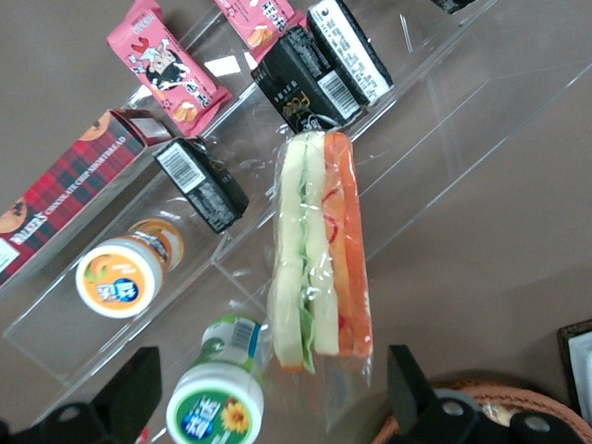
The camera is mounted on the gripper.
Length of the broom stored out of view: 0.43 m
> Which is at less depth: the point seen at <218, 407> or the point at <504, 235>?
The point seen at <218, 407>
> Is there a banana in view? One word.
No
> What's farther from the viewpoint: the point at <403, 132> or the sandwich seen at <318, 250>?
The point at <403, 132>
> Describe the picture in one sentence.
A gripper camera looks down at clear tiered shelves holding a wrapped sandwich, small boxes, pink snack packets and round-lidded containers.
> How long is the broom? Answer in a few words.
0.43 m
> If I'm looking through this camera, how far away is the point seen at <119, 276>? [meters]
Around 0.267m
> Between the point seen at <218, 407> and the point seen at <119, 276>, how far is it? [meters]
Around 0.113m
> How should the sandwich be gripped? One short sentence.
Grip it gently by its sides so the soft bread isn't crushed.
